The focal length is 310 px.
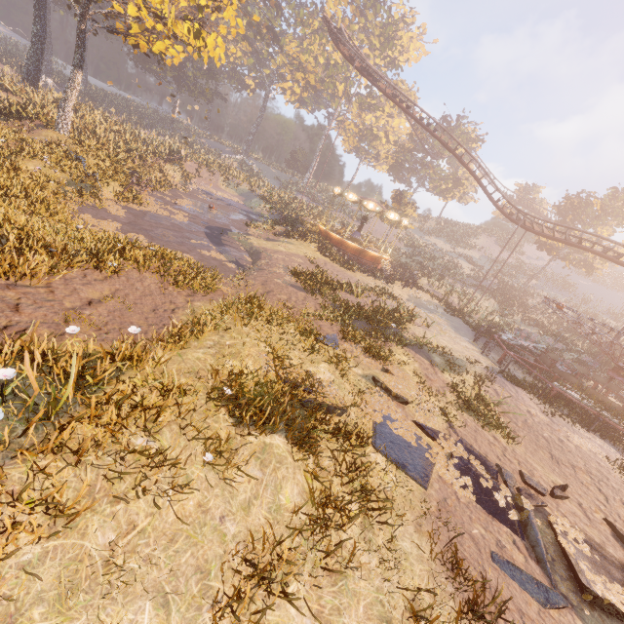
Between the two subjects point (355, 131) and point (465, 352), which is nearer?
point (465, 352)

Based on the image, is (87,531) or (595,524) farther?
(595,524)

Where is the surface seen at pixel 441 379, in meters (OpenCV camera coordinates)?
(4.77, 2.50, 11.52)

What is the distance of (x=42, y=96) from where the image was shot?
24.5 meters

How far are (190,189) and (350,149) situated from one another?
4689 cm

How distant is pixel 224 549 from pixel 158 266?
7914 millimetres

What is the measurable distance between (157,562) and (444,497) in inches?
210

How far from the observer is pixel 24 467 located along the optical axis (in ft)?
11.0

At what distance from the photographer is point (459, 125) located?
5578 cm

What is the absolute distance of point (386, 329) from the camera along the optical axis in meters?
14.0

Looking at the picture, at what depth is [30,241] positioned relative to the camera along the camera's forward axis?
7293 mm

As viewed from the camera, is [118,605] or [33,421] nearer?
[118,605]

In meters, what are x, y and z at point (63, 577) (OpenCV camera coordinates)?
(-2.35, 2.52, 2.96)

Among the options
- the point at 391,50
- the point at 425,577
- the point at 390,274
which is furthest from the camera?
the point at 391,50

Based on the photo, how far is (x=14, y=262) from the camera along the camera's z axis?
20.7 feet

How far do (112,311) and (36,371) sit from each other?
2.88 metres

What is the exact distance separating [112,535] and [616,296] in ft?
258

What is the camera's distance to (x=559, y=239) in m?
25.8

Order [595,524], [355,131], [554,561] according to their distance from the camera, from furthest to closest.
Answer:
[355,131] > [595,524] > [554,561]

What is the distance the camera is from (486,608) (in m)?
4.64

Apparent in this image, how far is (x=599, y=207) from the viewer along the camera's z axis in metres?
37.1

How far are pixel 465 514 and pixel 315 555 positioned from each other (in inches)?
142

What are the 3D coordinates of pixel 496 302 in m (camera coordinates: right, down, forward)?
(22.54, -1.13, 38.06)
